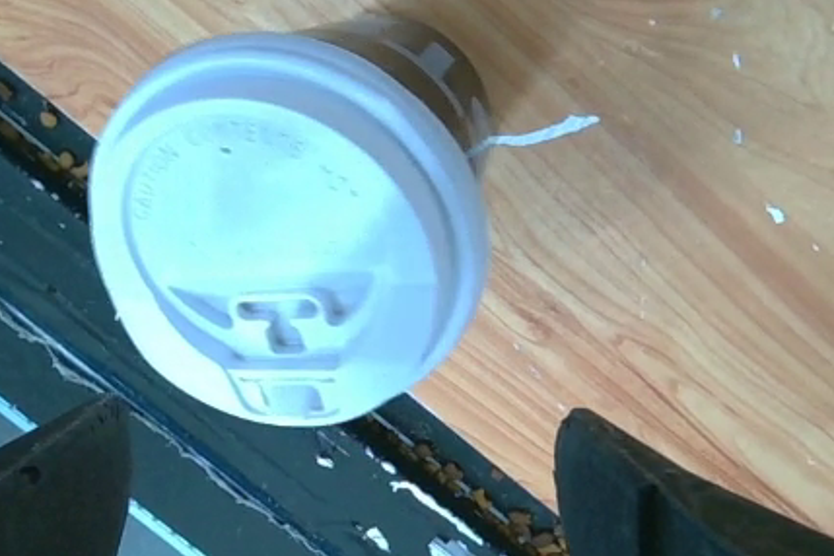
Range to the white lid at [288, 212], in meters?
0.170 meters
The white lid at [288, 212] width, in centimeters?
8.4 centimeters
